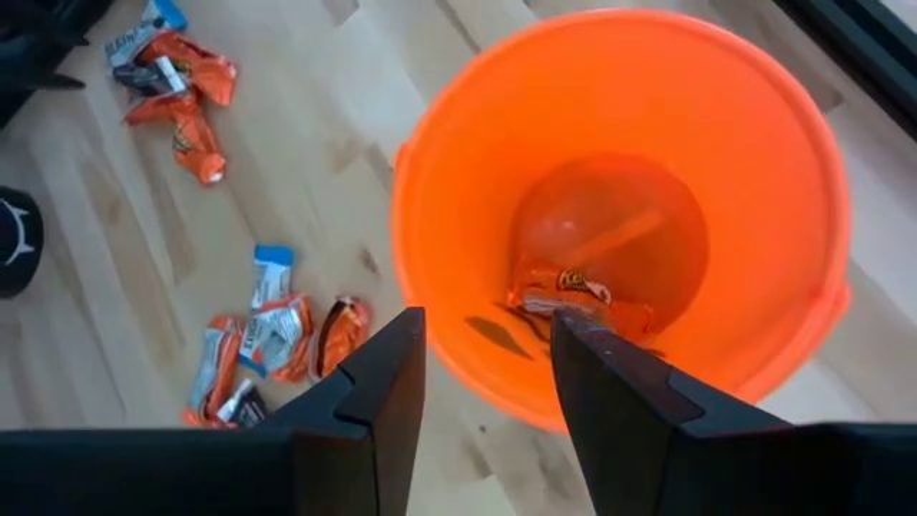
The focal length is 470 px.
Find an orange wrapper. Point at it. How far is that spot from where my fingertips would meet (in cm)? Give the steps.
Where the fingertips would meet: pixel (501, 335), depth ~ 10.9 cm
Orange wrapper: pixel (198, 63), depth ~ 36.1 cm
Ahead = object depth - fingertip depth = 36.1 - 10.9 = 25.2 cm
Right of the fingertips ~ -21.2 cm
Down from the fingertips ~ -16.9 cm
Distance = sqrt(ahead**2 + right**2 + down**2) = sqrt(25.2**2 + (-21.2)**2 + (-16.9)**2) = 37.0 cm
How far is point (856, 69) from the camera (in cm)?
22.6
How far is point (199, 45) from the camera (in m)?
0.39
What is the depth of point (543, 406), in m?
0.16
